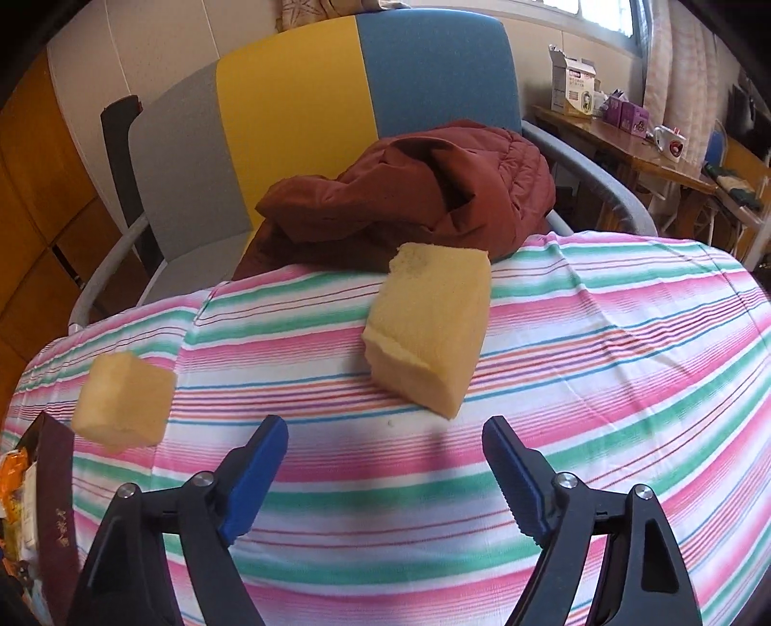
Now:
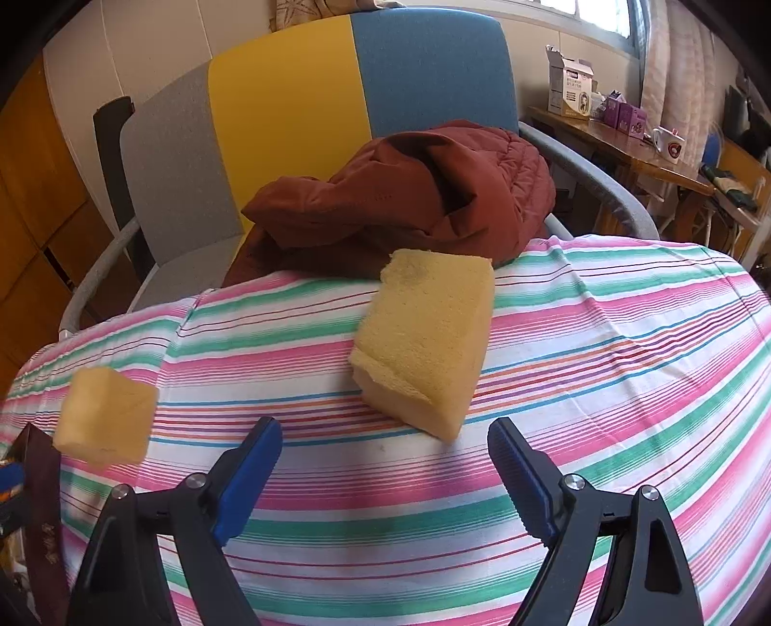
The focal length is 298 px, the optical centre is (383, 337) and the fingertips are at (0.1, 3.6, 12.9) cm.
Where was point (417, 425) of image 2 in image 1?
[421, 402]
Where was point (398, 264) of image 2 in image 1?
[405, 256]
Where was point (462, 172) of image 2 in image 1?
[462, 173]
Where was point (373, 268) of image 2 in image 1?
[381, 261]
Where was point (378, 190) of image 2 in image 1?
[386, 189]
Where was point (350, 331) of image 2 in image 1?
[360, 318]
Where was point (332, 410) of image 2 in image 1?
[343, 390]
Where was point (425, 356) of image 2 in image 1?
[430, 337]
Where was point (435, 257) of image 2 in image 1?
[438, 250]
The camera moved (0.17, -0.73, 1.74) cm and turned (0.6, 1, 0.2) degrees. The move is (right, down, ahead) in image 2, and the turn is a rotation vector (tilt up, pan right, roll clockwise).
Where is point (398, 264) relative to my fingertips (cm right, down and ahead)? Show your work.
Match in image 1: (405, 256)
Lens distortion: small
Without the rotation = (405, 256) rotated by (-0.6, -1, -0.2) degrees = (399, 259)
Disparity in y = 259 - 264 = -5 px, too small to triangulate
Depth ≈ 13.5 cm
Right of the camera = (x - centre x) * depth / focal length = (398 - 383) * 13.5 / 298 = 0.7 cm
Down from the camera = (y - centre y) * depth / focal length = (264 - 337) * 13.5 / 298 = -3.3 cm
From the fingertips = (right, down, depth) - fingertips = (0.7, -3.3, 13.5) - (0.1, 3.6, 12.9) = (0.6, -6.9, 0.6) cm
Between the fingers? no
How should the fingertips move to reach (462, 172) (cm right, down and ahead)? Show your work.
Match in image 1: (462, 173)
Lens distortion: too large to triangulate
Depth ≈ 14.5 cm
Right of the camera ≈ 4.4 cm
Down from the camera ≈ -9.3 cm
From the fingertips = (right, down, depth) - fingertips = (4.4, -9.3, 14.5) - (0.1, 3.6, 12.9) = (4.3, -12.9, 1.6) cm
Between the fingers? no
